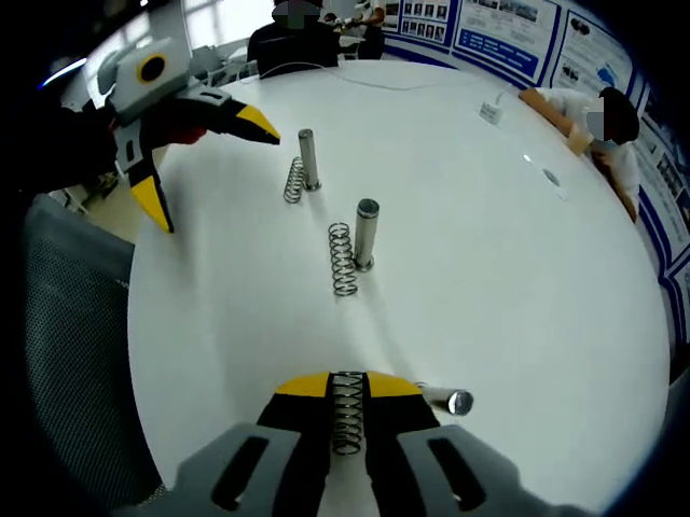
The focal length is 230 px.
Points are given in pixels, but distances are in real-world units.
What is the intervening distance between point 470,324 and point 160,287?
252 millimetres

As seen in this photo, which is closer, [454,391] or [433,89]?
[454,391]

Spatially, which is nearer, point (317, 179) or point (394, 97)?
point (317, 179)

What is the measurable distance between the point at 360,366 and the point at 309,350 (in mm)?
33

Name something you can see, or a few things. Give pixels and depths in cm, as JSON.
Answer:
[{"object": "held spring", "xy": [345, 414], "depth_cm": 11.0}]

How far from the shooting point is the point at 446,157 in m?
0.23

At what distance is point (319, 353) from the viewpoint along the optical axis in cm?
13.1

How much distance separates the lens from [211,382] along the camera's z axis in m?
0.12

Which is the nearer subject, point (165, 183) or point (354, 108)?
point (165, 183)

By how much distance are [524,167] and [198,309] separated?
43.6 centimetres

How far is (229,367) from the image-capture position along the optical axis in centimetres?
12.3

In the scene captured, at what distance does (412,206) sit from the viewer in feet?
0.62

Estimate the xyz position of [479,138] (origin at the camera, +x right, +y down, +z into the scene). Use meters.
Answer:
(0.202, -0.198, 0.269)

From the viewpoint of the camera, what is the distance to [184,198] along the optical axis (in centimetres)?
19.7

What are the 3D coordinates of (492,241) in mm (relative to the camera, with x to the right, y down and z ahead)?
(128, -21, 174)

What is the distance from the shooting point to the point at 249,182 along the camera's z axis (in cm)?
20.4

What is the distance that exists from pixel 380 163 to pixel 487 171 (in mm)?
140

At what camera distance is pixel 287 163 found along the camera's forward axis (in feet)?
0.71
